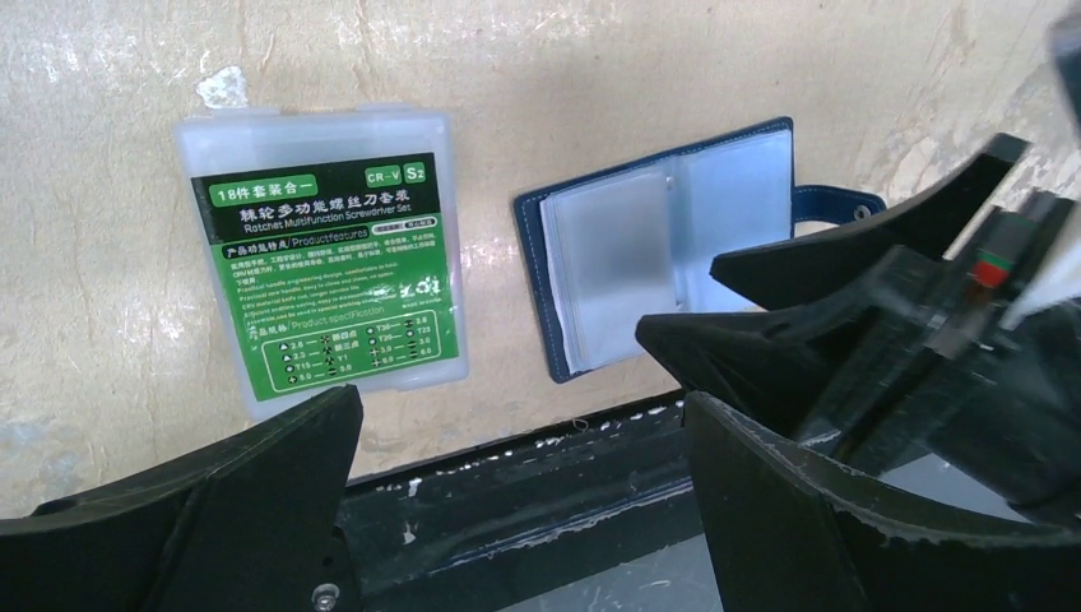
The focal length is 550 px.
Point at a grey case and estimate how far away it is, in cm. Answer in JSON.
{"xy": [334, 262], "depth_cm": 18.8}
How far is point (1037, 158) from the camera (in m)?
0.386
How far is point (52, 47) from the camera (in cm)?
17.3
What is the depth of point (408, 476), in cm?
28.1
